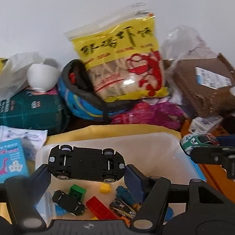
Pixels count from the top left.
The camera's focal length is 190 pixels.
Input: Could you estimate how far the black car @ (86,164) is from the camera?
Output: Roughly 14.4 cm
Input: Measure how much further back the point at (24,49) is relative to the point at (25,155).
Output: Roughly 10.4 cm
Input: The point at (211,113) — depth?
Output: Roughly 45.3 cm
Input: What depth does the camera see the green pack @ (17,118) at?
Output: Roughly 42.4 cm
